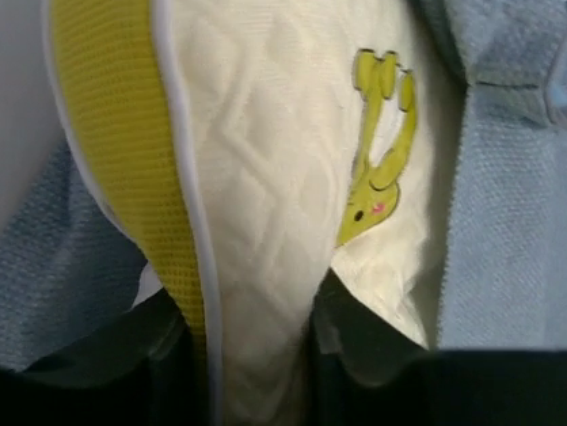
Guess how far the spot near (261, 72) is from the lens. Answer in centimeters.
10.7
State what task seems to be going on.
handling clothes or fabric
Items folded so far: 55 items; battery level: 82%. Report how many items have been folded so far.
55 items
Tell me the distance between the camera and the point at (69, 2). Answer in centimeters.
10.0
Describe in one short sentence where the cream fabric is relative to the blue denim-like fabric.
The cream fabric is on top of the blue denim-like fabric.
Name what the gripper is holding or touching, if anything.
cream and yellow fabric
Where along the depth axis is the point at (162, 308), counting from the camera (centimeters)?
9.9
